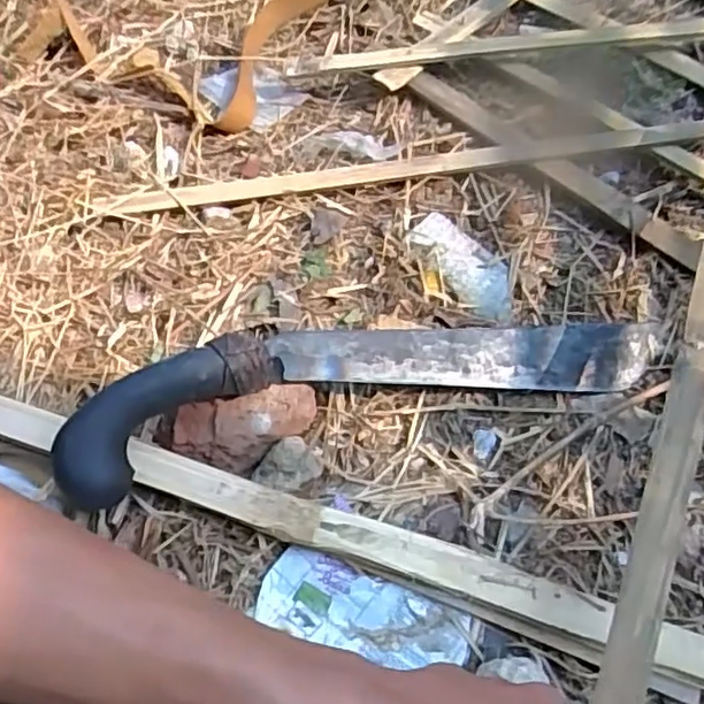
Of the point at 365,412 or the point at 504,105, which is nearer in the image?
the point at 365,412

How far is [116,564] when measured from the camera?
0.819 feet

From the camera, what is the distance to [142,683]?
0.743 ft

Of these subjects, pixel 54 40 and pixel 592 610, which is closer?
pixel 592 610

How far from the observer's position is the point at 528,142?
542 mm

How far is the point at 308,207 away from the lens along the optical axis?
0.535 metres

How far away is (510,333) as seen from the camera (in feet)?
1.498

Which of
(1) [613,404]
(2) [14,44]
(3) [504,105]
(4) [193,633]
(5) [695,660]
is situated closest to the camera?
(4) [193,633]

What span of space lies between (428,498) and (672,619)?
6.02 inches

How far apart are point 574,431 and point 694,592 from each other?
112 mm

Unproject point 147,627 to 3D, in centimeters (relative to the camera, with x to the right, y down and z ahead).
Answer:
(-6.8, 9.2, 23.3)

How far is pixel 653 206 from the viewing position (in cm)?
51.5

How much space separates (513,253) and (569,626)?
257 millimetres

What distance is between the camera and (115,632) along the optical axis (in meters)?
0.231

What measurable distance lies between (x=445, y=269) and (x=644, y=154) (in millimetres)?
180

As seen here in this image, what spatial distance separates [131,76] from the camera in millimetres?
605

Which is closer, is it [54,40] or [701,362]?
[701,362]

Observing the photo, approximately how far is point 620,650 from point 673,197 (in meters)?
0.345

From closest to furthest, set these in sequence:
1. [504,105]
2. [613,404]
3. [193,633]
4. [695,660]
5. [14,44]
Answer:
[193,633] → [695,660] → [613,404] → [504,105] → [14,44]

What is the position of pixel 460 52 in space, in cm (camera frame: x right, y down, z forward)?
(8.9, -24.6, 57.2)

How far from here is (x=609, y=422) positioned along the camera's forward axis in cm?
45.4

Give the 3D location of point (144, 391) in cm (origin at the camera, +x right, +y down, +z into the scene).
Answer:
(-11.7, 2.2, 39.5)

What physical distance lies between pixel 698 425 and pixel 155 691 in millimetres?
293
